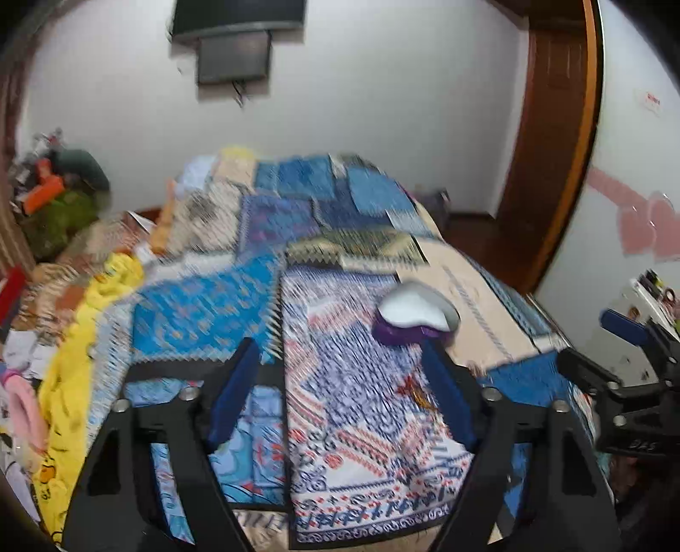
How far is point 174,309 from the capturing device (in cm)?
28.3

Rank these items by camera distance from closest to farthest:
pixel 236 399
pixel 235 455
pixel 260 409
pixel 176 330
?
pixel 236 399 → pixel 235 455 → pixel 260 409 → pixel 176 330

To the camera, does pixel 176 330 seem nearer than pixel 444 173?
Yes

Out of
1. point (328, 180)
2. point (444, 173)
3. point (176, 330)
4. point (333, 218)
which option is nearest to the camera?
point (176, 330)

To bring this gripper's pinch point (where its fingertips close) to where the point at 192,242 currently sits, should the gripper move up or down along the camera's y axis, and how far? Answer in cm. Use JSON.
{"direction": "up", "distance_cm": 10.6}

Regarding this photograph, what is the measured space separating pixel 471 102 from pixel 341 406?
6.724ft

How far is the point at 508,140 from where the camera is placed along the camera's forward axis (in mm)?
1654

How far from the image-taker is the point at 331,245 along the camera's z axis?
40.4 centimetres

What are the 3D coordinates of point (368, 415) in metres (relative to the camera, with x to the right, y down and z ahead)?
(0.024, 0.124, 0.203)

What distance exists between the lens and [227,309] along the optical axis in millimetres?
305

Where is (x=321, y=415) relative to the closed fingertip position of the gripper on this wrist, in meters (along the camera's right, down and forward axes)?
(-0.017, 0.092, 0.078)

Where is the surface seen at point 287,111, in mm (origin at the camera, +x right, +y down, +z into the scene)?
(-303, -918, 1247)

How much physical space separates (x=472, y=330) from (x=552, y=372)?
5.15 inches

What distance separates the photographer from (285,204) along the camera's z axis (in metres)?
0.677

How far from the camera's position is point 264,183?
74.9cm

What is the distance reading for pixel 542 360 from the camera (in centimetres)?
25.4

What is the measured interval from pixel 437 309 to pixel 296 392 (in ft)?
0.628

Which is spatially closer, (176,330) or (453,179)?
(176,330)

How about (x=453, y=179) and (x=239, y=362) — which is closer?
(x=239, y=362)

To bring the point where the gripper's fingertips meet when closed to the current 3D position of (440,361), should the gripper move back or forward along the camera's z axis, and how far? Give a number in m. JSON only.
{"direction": "back", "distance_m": 0.038}

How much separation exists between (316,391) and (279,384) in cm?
3.6

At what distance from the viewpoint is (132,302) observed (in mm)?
288

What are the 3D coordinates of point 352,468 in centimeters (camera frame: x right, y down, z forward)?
(0.9, 15.1, 16.1)

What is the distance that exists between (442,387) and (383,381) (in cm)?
16.3

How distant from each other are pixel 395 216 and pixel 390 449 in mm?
658

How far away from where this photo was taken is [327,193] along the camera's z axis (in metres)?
0.784

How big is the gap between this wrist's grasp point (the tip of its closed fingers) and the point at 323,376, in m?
0.129
